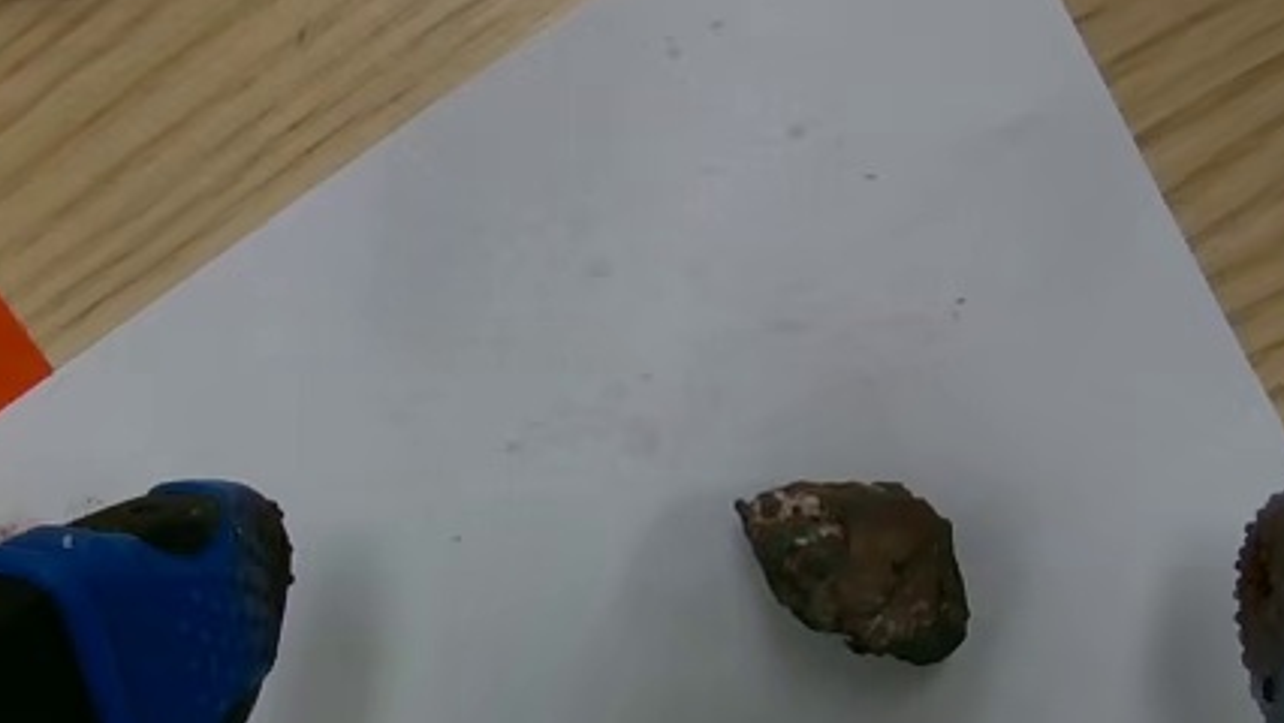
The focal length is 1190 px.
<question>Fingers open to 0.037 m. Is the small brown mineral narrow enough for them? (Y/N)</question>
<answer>Y</answer>
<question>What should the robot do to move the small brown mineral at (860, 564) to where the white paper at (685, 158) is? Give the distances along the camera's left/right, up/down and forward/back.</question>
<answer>0.018 m to the left; 0.044 m up; 0.009 m forward</answer>
